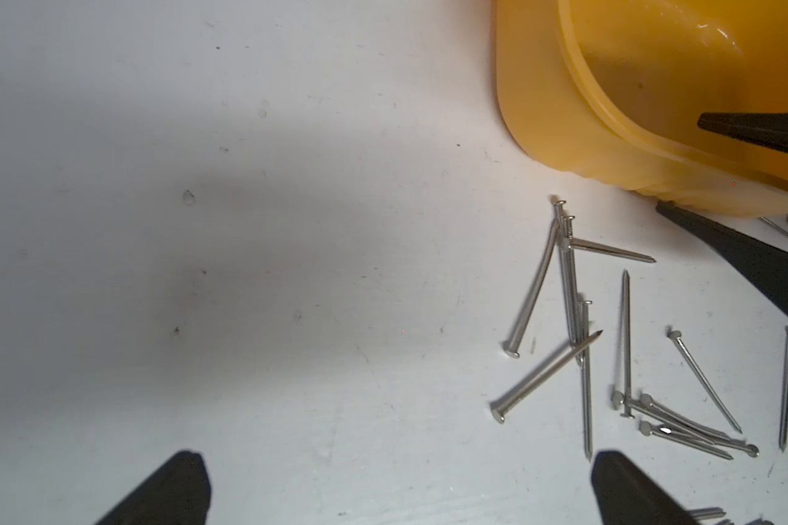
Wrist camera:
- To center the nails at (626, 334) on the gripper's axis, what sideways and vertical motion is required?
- Move the gripper 4.8 inches to the right and 2.4 inches down.
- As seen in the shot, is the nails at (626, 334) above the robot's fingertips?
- Yes.
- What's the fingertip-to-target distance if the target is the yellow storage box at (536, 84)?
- approx 6.2 inches
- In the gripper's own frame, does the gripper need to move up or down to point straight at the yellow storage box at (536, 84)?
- You'd move up.
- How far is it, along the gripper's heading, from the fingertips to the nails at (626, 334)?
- 4.6 inches along the approach axis.
